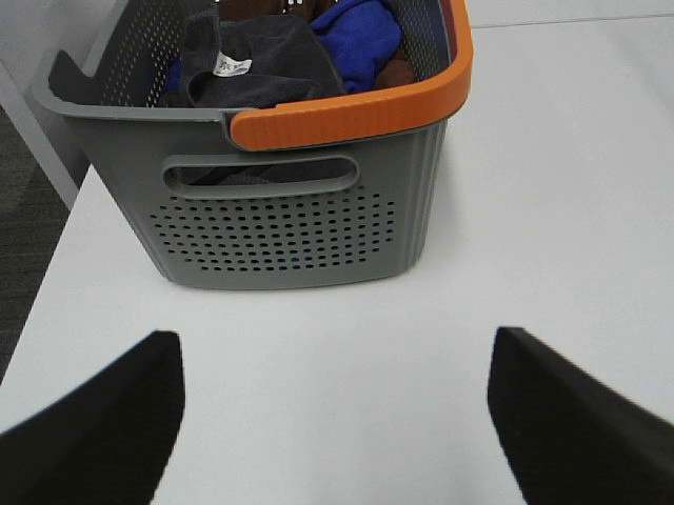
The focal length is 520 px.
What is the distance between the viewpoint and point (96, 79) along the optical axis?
378 millimetres

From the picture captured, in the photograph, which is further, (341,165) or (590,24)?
(590,24)

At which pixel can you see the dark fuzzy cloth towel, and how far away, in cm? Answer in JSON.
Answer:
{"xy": [283, 54], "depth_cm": 50.3}

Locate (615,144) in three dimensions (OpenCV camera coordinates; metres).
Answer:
(0.283, -0.085, 0.529)

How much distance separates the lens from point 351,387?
1.223 feet

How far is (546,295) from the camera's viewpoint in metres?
0.42

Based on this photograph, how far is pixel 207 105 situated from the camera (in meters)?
0.42

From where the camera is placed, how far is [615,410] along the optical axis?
83 mm

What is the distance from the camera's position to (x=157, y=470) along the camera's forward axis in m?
0.10

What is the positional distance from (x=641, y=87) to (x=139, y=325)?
0.58m

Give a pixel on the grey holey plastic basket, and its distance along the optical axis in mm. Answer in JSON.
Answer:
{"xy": [285, 225], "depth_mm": 361}

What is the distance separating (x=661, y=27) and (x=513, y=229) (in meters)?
0.42

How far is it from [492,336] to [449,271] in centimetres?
6.5

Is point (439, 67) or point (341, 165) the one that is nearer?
point (341, 165)

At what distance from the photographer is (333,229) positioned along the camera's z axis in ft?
1.21

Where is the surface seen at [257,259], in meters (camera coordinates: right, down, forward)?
(-0.058, 0.023, 0.388)

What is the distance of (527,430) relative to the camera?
0.336 feet

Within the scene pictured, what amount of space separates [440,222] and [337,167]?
0.17m

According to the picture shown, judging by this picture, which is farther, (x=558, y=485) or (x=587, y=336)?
(x=587, y=336)
